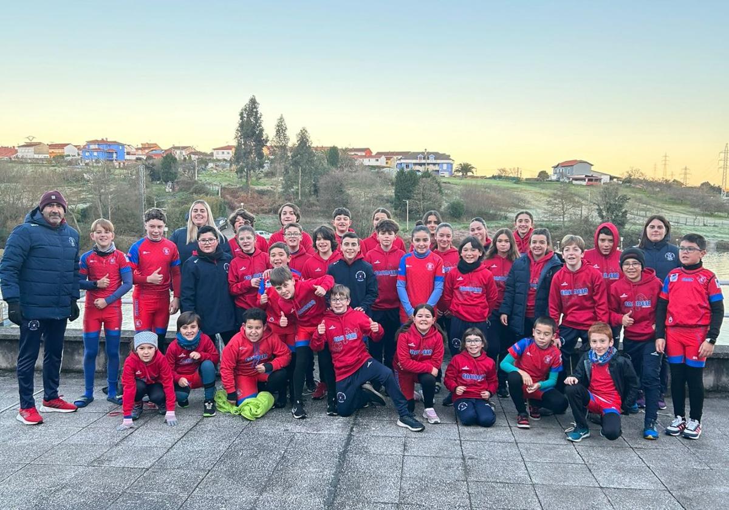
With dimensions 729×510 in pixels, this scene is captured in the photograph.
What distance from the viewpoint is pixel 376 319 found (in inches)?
213

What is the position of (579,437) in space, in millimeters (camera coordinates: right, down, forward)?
(1666, 1416, 4180)

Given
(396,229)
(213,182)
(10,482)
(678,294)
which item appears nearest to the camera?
(10,482)

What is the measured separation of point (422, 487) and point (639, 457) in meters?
1.68

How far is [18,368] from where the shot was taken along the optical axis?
4.64m

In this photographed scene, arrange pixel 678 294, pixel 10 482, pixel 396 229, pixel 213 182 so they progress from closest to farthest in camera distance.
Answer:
pixel 10 482, pixel 678 294, pixel 396 229, pixel 213 182

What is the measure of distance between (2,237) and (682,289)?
38034 millimetres

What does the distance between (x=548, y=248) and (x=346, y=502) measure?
10.3 ft

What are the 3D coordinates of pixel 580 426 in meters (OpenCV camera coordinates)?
(1.70, 1.35, 4.24)

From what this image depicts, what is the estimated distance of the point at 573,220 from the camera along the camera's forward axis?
42.5m

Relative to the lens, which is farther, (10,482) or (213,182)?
(213,182)

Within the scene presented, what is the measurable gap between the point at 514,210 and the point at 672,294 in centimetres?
4978

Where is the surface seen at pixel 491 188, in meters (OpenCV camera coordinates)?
(14.40, -7.56, 61.28)

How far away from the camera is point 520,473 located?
3607mm

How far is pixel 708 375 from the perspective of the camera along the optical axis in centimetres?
534

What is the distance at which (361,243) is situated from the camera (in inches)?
233

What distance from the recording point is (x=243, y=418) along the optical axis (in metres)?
4.60

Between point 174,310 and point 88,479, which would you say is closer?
point 88,479

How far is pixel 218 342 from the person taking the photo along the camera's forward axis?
19.1 ft

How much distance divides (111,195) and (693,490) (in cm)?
4026

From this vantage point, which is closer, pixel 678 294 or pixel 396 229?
pixel 678 294

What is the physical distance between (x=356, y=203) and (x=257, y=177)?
19324 mm

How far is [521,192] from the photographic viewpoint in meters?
67.4
